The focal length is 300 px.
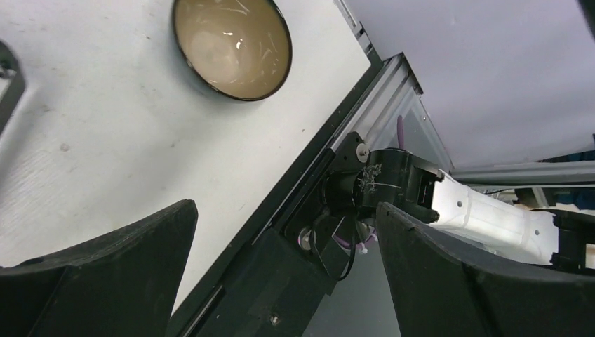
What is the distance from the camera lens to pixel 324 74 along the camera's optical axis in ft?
1.451

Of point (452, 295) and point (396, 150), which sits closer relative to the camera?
point (452, 295)

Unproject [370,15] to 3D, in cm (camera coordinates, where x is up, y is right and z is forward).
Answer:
(27.4, 13.0, 52.8)

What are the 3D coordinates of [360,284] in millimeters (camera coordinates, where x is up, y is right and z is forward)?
(-173, 100, 466)

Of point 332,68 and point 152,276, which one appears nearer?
point 152,276

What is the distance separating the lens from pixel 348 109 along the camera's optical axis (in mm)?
475

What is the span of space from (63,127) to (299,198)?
261 millimetres

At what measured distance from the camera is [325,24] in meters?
0.450

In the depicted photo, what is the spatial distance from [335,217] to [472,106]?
34.8 centimetres

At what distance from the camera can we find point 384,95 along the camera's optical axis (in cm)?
53.4

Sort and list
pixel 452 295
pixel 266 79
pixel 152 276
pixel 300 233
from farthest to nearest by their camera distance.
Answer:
1. pixel 300 233
2. pixel 266 79
3. pixel 152 276
4. pixel 452 295

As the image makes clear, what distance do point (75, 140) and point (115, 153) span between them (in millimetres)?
32

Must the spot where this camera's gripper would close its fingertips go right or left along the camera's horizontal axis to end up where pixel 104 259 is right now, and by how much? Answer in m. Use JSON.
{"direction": "left", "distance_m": 0.045}

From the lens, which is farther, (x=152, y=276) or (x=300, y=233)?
(x=300, y=233)

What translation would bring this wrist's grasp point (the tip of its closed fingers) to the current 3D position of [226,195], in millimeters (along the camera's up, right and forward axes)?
(-9, -73, 192)

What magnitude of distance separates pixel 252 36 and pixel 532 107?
0.472 m

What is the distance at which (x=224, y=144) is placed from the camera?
342 millimetres

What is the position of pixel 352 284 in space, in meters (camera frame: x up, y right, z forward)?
(-0.169, 0.085, 0.455)

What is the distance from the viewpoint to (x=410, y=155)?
32.1 cm

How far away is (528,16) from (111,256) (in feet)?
1.802

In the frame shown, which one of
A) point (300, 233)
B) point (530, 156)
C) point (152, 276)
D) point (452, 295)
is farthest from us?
point (530, 156)

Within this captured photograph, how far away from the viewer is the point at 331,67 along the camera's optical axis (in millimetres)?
452

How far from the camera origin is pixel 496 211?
36.6 cm

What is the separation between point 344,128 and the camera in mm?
467

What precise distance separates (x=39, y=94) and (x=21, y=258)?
5.19 inches

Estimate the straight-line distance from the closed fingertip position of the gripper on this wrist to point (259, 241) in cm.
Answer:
23.1

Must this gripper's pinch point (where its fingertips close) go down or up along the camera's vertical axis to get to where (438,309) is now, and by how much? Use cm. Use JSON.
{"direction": "down", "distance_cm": 2.1}
